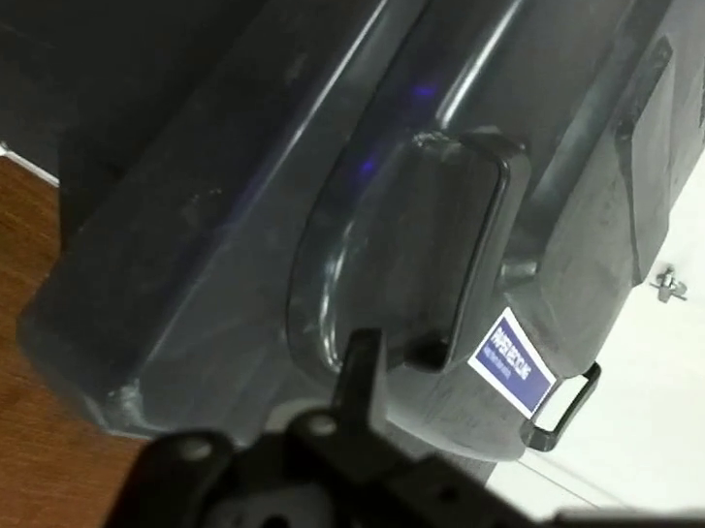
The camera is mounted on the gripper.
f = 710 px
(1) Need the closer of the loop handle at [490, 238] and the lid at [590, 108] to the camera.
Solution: In the comparison between the loop handle at [490, 238] and the lid at [590, 108], the closer to the camera is the loop handle.
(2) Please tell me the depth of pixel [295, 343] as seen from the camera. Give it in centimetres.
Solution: Along the camera's viewing axis, pixel [295, 343] is 27.5 cm out.
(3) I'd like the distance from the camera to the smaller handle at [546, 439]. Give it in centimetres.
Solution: The photo places the smaller handle at [546, 439] at a depth of 51.8 cm.
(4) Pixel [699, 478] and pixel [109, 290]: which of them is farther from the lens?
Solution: Of pixel [699, 478] and pixel [109, 290], the one farther from the camera is pixel [699, 478].
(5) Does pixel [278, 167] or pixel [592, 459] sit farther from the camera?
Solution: Out of pixel [278, 167] and pixel [592, 459], the one further from the camera is pixel [592, 459].
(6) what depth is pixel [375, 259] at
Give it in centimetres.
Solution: The depth of pixel [375, 259] is 26.4 cm.
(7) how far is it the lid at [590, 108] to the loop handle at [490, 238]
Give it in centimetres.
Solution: In the real scene, the lid at [590, 108] and the loop handle at [490, 238] are separated by 9.7 cm, point to point.
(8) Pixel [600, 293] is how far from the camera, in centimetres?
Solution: The z-distance from the camera to pixel [600, 293] is 42.9 cm.
